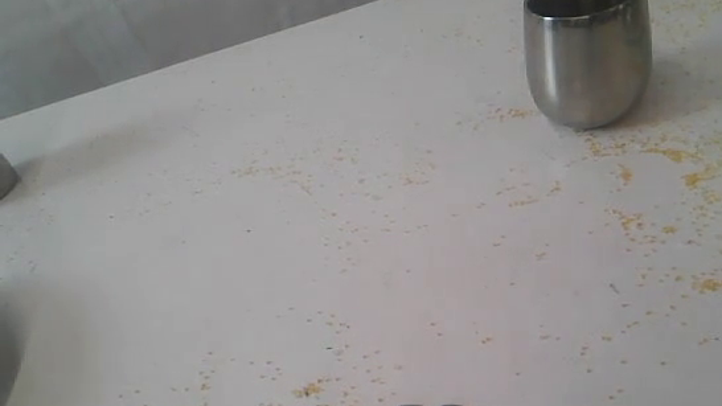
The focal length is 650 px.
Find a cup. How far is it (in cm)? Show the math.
Pixel: (589, 39)
Opposite edges: (526, 60), (651, 60)
Span in the image = 651 - 526 = 125 px
True span ≈ 7.1 cm
Depth = focal length · true span / span in the image = 650 · 7.1 / 125 = 36.9 cm
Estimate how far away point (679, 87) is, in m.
0.415
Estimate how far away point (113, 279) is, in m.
0.418
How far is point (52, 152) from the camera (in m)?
0.596
